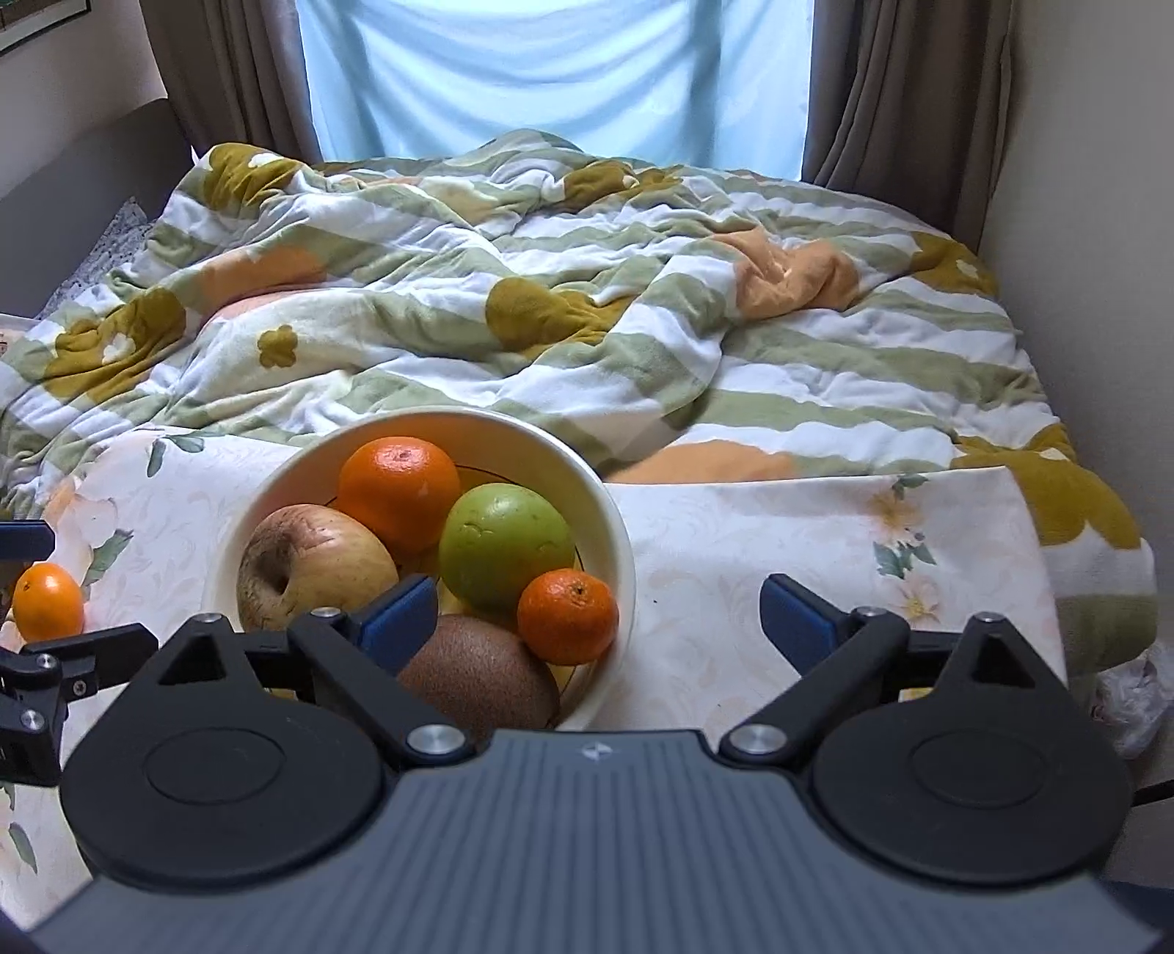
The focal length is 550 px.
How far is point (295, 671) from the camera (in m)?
0.079
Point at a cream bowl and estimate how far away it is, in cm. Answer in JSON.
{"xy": [441, 423], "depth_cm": 26.6}
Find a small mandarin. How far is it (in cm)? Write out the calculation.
Pixel: (567, 615)
Edge pixels: (516, 617), (618, 617)
Size in pixels = 618 - 516 = 102 px
True size ~ 3.5 cm
Distance from the camera = focal length * true size / size in pixels = 550 * 3.5 / 102 = 18.9 cm
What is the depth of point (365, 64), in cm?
108.0
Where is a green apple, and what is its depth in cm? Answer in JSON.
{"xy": [507, 547], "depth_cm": 19.5}
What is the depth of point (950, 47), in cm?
69.8
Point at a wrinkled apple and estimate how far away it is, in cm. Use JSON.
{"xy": [312, 566], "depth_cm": 17.1}
